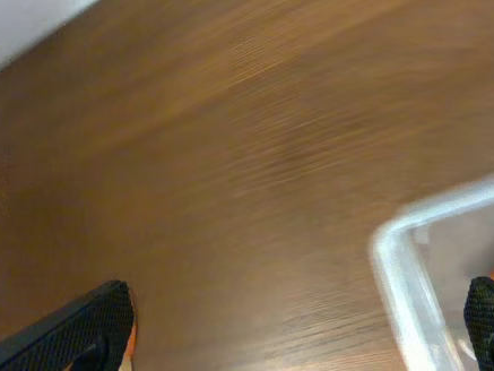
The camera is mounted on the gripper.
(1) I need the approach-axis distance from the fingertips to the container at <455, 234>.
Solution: Roughly 18.0 centimeters.
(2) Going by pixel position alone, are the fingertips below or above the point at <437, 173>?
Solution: Below.
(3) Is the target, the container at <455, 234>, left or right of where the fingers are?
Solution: Right.
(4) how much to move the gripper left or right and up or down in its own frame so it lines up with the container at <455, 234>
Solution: 12.9 centimeters right and 11.2 centimeters down.
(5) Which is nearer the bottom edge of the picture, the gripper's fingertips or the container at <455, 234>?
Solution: The gripper's fingertips.
